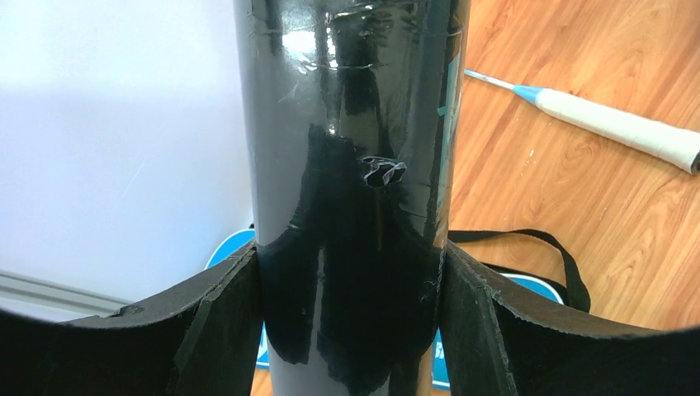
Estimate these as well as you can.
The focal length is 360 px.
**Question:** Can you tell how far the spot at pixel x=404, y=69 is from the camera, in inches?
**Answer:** About 3.3 inches

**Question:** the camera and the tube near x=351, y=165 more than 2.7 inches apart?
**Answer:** Yes

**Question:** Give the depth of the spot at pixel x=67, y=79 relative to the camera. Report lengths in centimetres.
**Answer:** About 56.1 centimetres

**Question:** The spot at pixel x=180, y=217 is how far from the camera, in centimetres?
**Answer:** About 71.7 centimetres

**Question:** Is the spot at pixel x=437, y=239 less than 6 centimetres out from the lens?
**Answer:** No

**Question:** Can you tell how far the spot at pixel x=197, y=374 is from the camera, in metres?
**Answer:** About 0.075 metres

